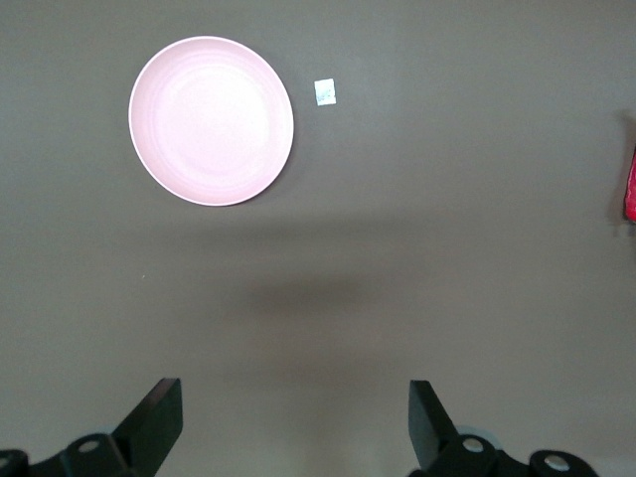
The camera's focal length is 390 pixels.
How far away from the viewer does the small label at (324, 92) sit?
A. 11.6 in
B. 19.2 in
B. 19.2 in
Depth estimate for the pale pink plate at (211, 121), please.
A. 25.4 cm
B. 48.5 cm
B. 48.5 cm
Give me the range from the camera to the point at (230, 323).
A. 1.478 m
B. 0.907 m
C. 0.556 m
C. 0.556 m
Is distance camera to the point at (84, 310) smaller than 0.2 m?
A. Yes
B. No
B. No
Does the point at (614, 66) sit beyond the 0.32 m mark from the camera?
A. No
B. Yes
B. Yes
